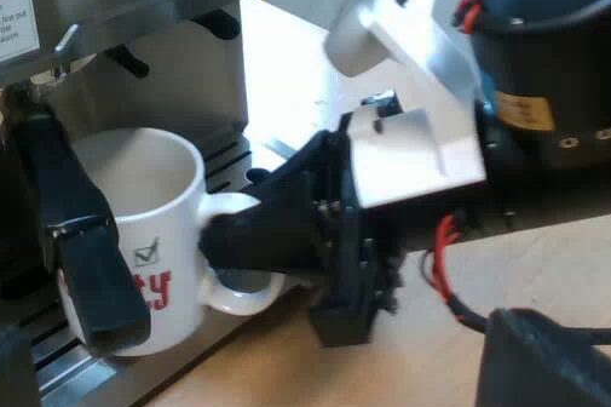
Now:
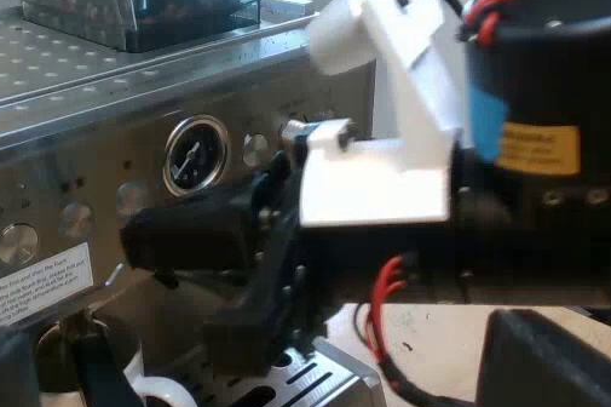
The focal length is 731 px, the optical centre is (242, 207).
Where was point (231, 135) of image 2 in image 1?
out of view
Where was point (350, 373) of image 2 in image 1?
hidden
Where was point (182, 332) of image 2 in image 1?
hidden
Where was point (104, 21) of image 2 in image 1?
out of view
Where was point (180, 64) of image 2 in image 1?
out of view
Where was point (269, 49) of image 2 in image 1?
out of view
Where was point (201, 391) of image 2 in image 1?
hidden
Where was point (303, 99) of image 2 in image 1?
out of view
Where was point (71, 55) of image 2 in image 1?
out of view
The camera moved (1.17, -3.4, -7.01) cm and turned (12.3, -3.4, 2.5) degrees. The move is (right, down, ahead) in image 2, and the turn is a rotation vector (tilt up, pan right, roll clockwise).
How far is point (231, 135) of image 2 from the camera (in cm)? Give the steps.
Same point in image 1: out of view, so can't triangulate
Depth: about 39.8 cm
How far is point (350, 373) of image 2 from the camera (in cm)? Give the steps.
Same point in image 1: hidden, so can't triangulate
Depth: about 56.8 cm
